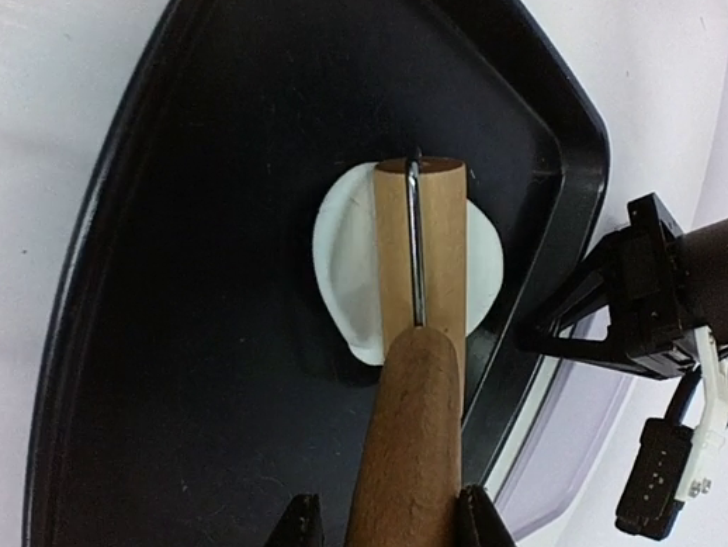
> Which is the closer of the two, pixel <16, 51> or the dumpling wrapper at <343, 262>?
Pixel <16, 51>
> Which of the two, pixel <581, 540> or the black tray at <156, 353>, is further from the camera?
Pixel <581, 540>
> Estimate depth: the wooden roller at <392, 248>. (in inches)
Approximately 6 in
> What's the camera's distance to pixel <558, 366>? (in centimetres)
Approximately 34 cm
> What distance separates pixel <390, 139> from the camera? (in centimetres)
Approximately 17 cm
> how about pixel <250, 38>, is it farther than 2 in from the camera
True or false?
True
